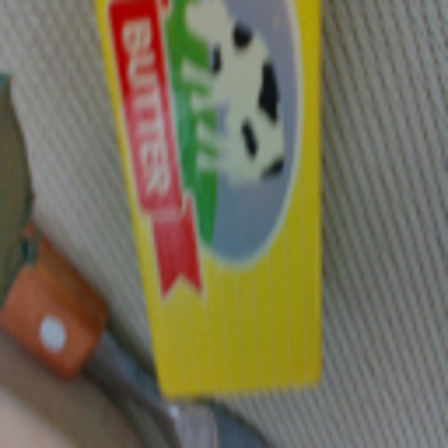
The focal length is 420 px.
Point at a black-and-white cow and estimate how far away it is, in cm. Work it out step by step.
Location: (243, 78)
Edge pixels: (195, 97), (274, 82)
Span in pixels = sqrt((274 - 195)**2 + (97 - 82)**2) = 80 px
Real span ~ 1.2 cm
Depth = focal length * real span / span in pixels = 420 * 1.2 / 80 = 6.3 cm
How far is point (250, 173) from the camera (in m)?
0.066
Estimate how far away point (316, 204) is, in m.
0.068
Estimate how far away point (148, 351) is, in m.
0.108
